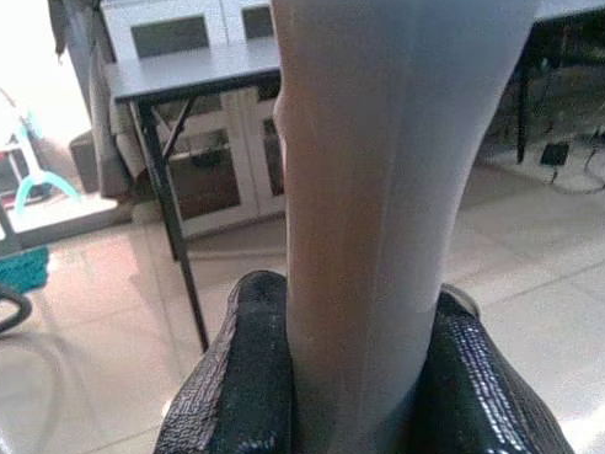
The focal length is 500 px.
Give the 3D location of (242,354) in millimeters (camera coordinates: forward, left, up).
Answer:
(64, 8, -16)

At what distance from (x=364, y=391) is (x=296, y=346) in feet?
0.034

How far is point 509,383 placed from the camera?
0.209ft

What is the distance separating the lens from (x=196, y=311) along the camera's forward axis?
1.117 m

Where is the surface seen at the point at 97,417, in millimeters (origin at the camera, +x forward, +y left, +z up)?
(1018, 424, -396)

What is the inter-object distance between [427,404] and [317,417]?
15 millimetres

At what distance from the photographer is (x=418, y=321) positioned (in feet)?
0.197

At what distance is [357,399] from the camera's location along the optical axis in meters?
0.064

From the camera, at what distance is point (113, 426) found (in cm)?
99.2

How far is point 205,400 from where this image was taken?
5.8 centimetres

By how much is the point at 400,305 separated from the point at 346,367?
1.1 cm

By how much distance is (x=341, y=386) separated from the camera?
63 mm

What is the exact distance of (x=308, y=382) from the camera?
66 millimetres

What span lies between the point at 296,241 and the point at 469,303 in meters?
0.036

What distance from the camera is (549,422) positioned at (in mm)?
60

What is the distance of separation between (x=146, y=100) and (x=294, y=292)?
92.7 cm

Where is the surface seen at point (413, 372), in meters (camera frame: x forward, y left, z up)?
(0.065, -0.015, -0.019)

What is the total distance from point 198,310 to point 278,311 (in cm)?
108.7
